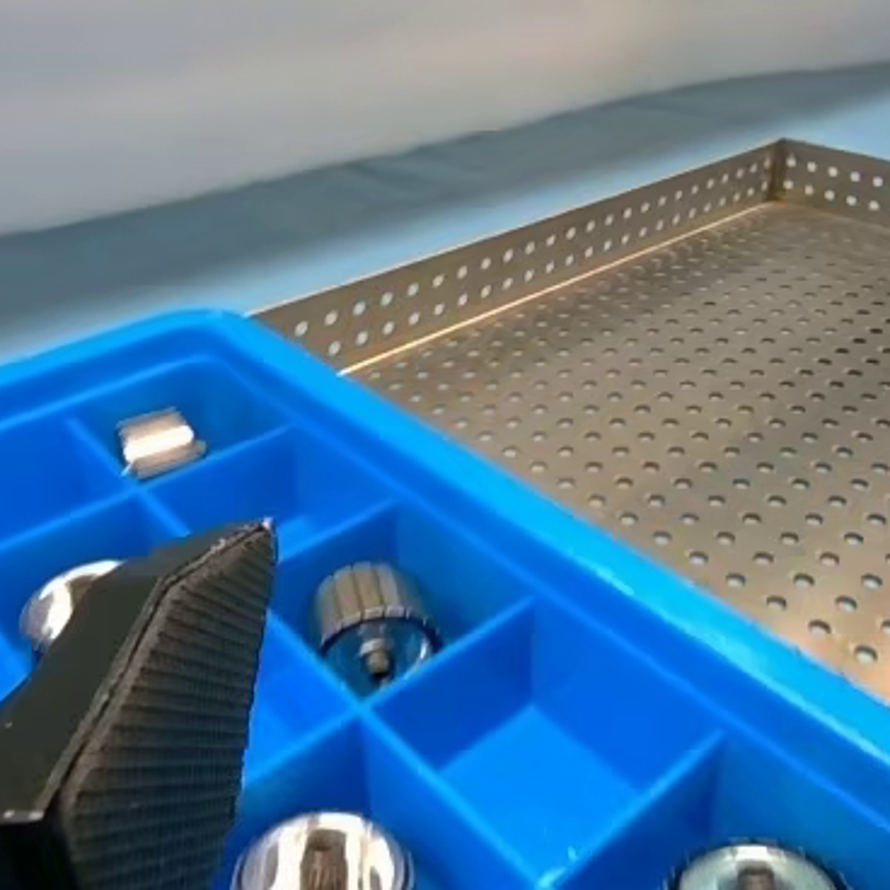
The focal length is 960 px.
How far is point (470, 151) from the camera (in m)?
0.711
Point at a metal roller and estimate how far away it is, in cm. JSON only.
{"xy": [376, 625], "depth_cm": 22.9}
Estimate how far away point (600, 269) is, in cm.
50.5
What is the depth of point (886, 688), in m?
0.247
